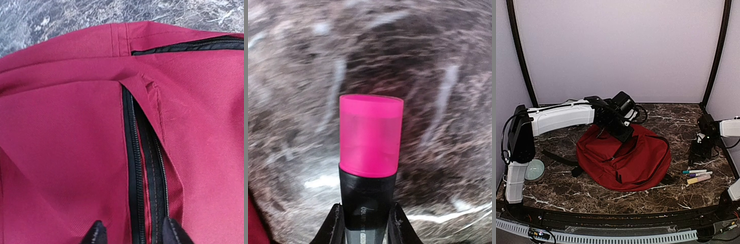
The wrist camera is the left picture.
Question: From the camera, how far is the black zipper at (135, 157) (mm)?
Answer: Somewhere near 154 mm.

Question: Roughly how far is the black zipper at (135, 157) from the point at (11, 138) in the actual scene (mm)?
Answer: 108 mm

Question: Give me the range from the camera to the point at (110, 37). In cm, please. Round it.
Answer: The depth is 19 cm.

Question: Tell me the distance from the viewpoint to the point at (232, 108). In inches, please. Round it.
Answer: It's about 7 in away.

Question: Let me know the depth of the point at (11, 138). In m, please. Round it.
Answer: Somewhere near 0.15 m.

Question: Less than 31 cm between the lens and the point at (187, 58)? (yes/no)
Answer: yes

